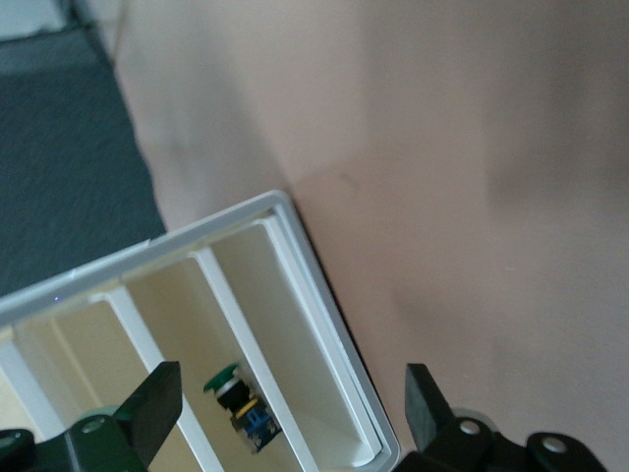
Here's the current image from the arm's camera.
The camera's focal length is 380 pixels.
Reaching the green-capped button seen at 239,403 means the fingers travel 64mm to the left, 109mm down and 185mm forward.
